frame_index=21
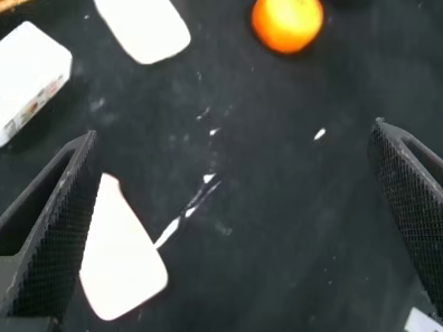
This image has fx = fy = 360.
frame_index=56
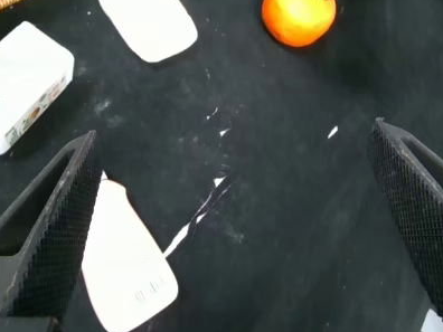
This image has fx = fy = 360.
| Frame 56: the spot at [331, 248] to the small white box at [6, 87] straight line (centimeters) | 29.2 |
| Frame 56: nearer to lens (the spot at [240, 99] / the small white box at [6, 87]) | small white box at [6, 87] |
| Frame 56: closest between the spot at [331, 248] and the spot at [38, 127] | spot at [38, 127] |
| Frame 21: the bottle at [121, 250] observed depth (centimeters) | 25.9 |
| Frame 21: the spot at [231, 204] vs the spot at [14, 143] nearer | spot at [14, 143] |
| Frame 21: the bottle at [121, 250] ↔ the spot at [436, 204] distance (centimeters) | 21.7 |
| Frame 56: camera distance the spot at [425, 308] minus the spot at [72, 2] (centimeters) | 8.2 |
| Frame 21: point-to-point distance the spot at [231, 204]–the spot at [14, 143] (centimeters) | 17.8 |
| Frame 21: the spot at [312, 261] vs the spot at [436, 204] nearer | spot at [436, 204] |
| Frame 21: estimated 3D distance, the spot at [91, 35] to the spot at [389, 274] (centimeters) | 37.3 |
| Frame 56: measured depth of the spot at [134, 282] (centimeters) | 23.3 |
